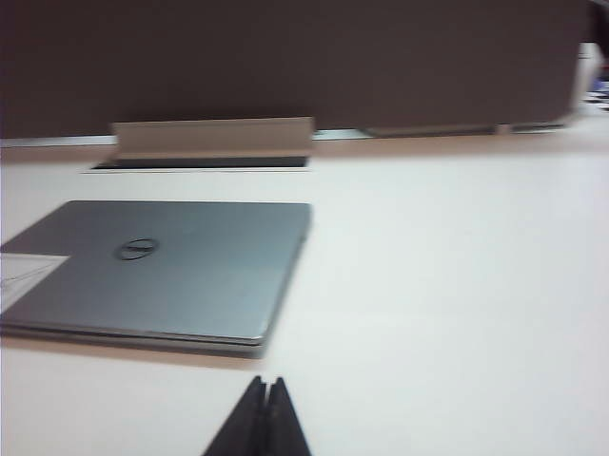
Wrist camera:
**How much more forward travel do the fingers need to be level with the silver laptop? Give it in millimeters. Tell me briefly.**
249 millimeters along the approach axis.

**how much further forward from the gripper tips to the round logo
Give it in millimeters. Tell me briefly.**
Approximately 296 millimeters.

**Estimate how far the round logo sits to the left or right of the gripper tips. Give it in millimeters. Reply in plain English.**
173 millimeters to the left to line up with the round logo.

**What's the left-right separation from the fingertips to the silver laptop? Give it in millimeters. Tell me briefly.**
Close to 135 millimeters to the left.

